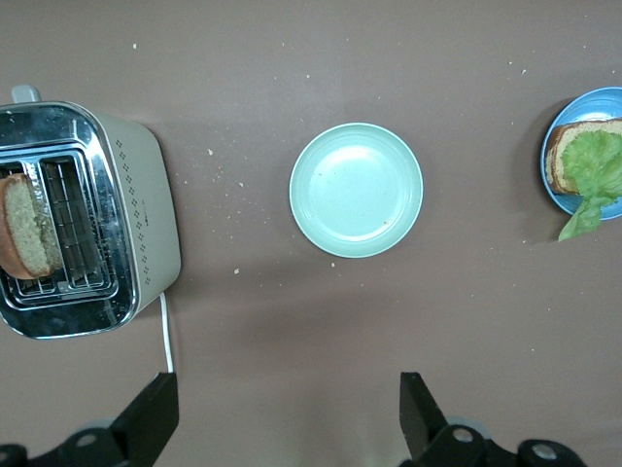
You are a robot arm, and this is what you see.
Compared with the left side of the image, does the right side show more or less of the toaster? less
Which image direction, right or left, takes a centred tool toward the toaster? left
